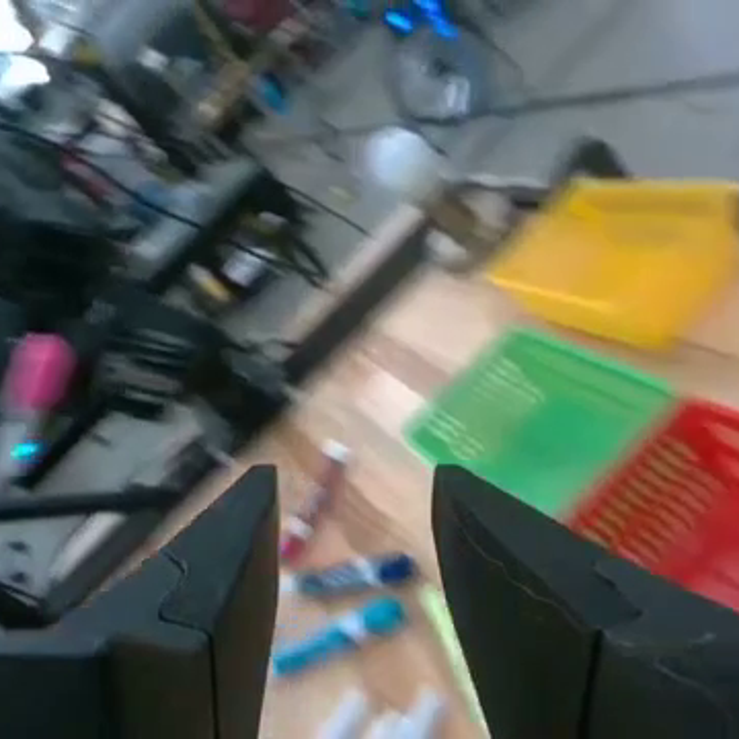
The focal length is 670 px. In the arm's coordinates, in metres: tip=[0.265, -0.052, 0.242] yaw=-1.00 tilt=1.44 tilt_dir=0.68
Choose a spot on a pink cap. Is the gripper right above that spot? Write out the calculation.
Pink cap: pixel (40, 368)
Where the gripper would land: below the picture
Gap right in the picture ~ -0.192 m
Gap up in the picture ~ 0.238 m
Picture right, in the arm's axes = (cos(yaw), sin(yaw)) = (cos(-1.00), sin(-1.00)) = (0.540, -0.841)
Picture up, in the arm's axes = (-sin(yaw), cos(yaw)) = (0.841, 0.540)
Move = gap right * picture right + gap up * picture up = -0.192 * (0.540, -0.841) + 0.238 * (0.841, 0.540) = (0.096, 0.290) m
Goal = tip + move = (0.265, -0.052) + (0.096, 0.290) = (0.361, 0.238) m
Distance to move = sqrt(0.096**2 + 0.290**2) = 0.305 m
Lined up (within 0.02 m)? 0.305 >= 0.02, so no
